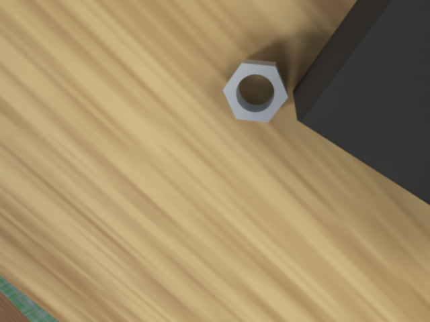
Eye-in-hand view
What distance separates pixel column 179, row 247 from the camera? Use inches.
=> The camera is 5.6 in from pixel column 179, row 247.
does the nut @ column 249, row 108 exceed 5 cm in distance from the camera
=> Yep
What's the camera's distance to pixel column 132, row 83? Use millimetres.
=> It's roughly 120 mm from the lens.
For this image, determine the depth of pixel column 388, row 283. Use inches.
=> The depth is 5.3 in.
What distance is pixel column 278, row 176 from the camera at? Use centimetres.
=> 12.4 cm from the camera.
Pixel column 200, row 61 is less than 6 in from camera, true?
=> Yep
